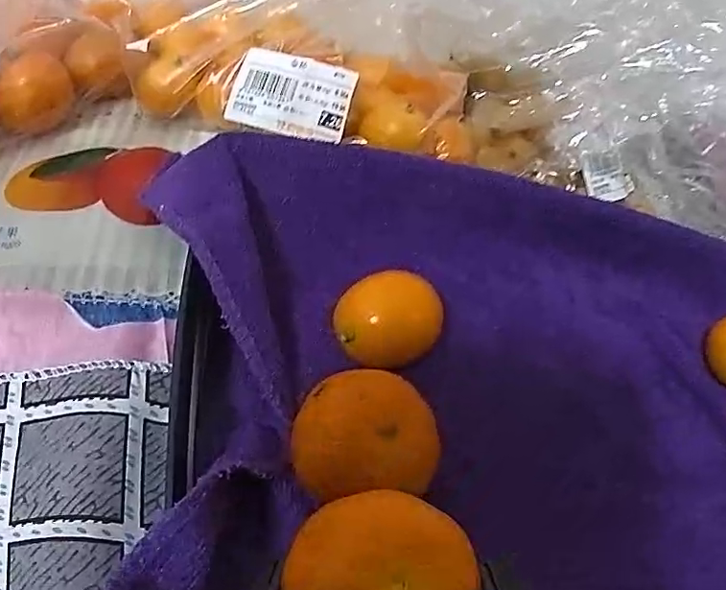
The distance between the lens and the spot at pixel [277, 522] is 15.2 cm.
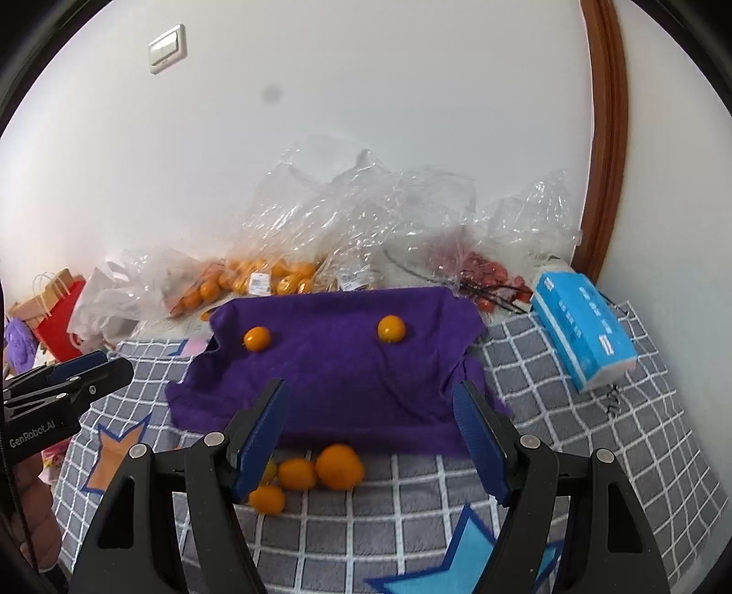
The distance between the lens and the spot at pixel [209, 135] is 36.6 cm.
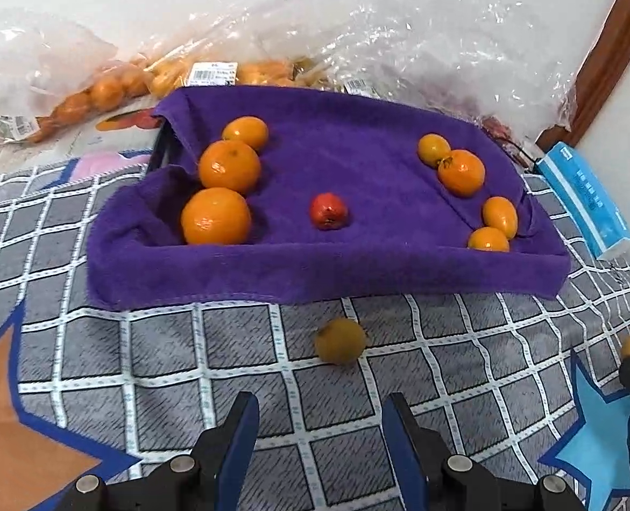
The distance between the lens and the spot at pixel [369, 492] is 12.1 cm.
